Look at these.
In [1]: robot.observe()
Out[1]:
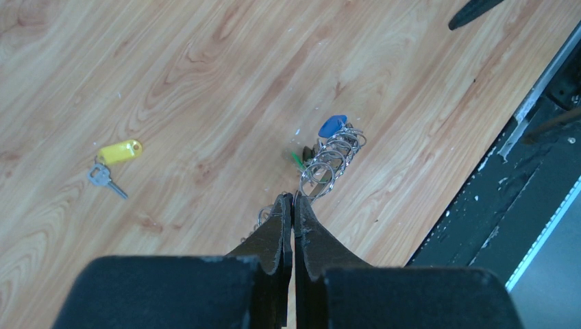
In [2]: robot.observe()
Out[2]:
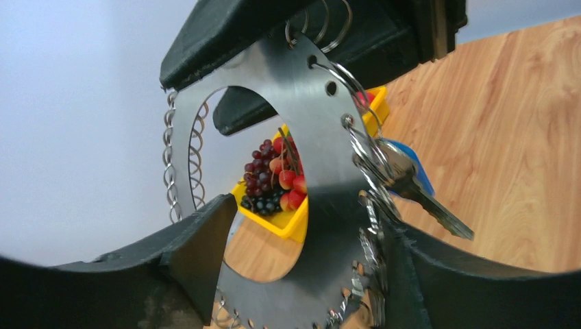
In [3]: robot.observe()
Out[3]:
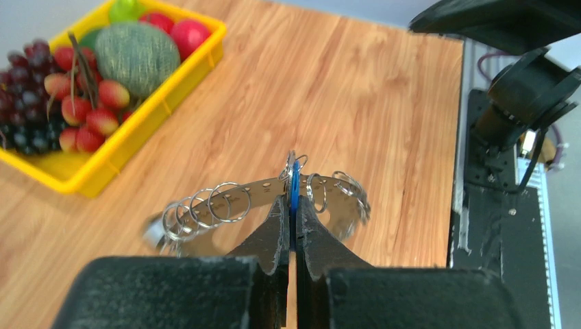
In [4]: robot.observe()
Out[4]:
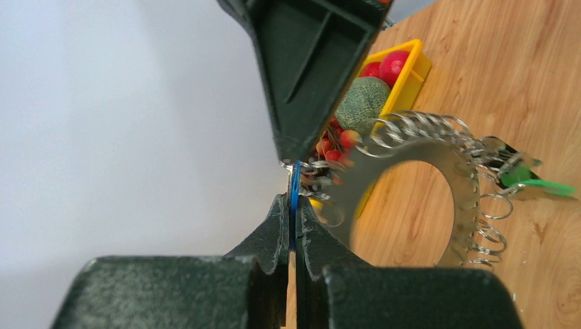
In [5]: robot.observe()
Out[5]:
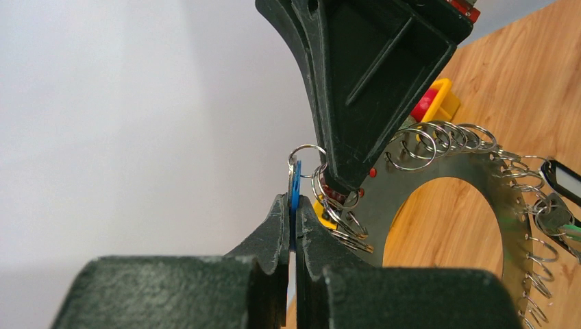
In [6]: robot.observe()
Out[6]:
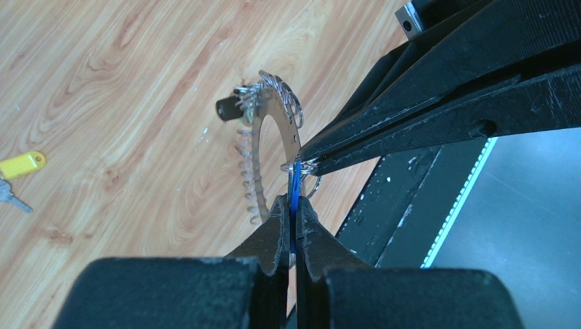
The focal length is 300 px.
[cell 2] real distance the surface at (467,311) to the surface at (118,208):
63.2 cm
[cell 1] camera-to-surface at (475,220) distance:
38.0 cm
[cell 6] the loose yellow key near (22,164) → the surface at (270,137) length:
28.8 cm
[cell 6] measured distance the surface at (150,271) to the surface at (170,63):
39.7 cm
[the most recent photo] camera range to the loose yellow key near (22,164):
33.7 cm
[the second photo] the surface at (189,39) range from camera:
9.5 cm
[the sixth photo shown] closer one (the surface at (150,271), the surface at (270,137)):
the surface at (150,271)
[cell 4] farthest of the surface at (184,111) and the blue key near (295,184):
the surface at (184,111)
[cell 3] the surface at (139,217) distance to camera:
41.0 cm
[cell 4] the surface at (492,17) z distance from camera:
50.9 cm
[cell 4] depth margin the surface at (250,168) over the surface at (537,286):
43.1 cm
